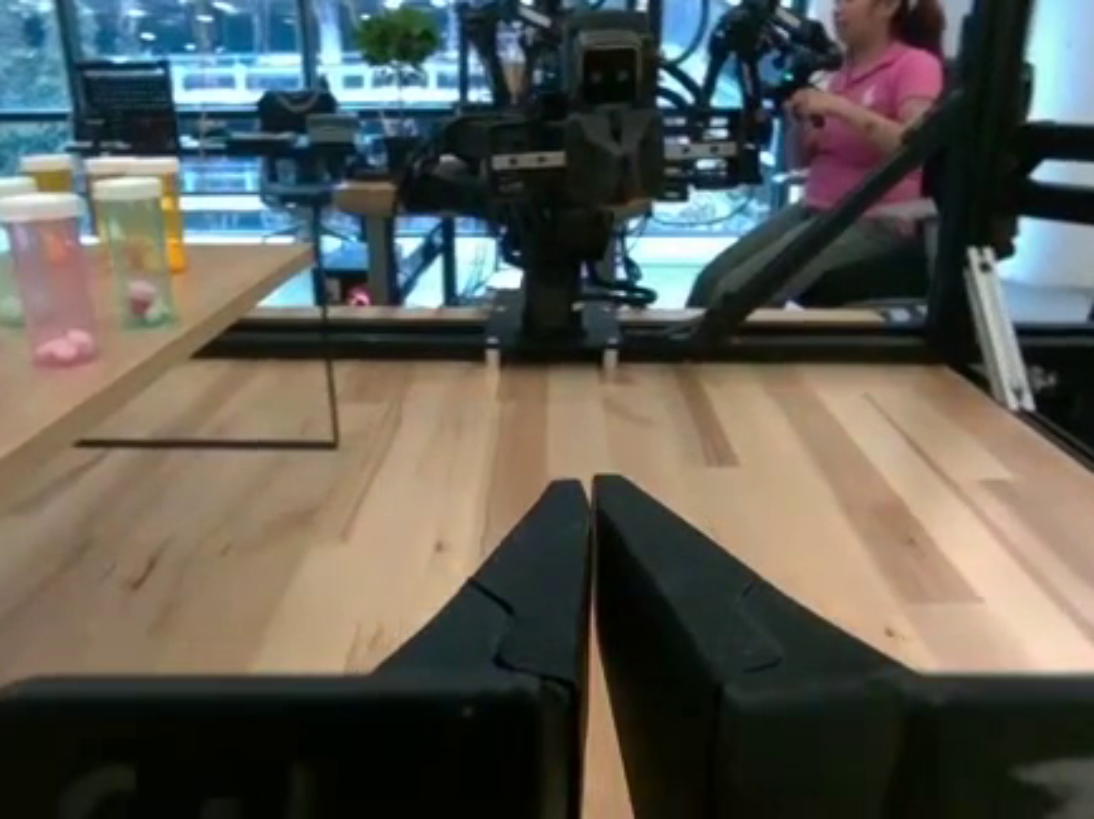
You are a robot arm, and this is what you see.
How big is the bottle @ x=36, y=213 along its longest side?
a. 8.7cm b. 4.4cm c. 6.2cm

c

